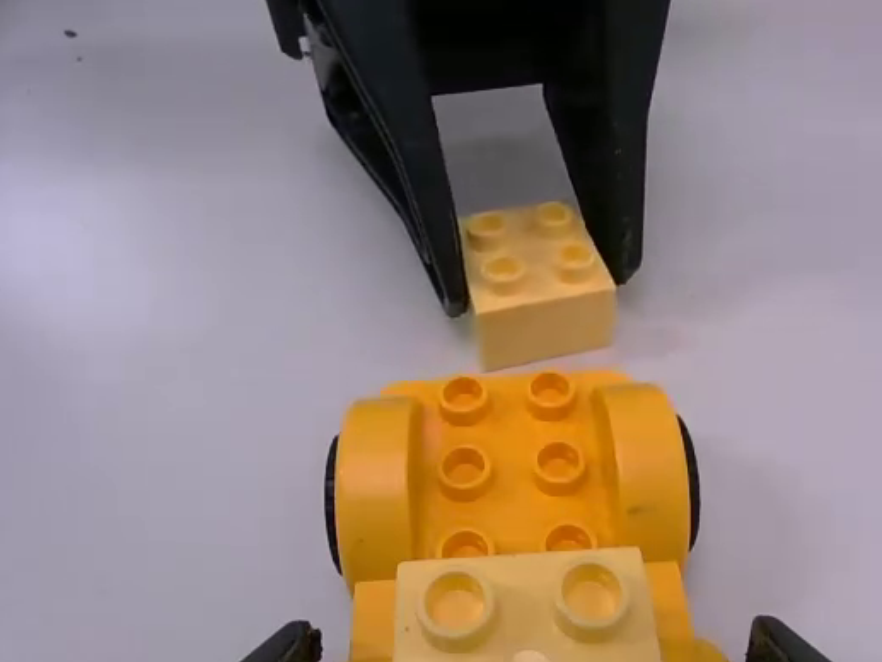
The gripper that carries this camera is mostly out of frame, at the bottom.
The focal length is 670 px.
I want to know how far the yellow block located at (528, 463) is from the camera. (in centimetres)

11.8 centimeters

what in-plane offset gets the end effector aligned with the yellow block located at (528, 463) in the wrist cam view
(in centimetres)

left by 0.2 centimeters and up by 1.4 centimeters

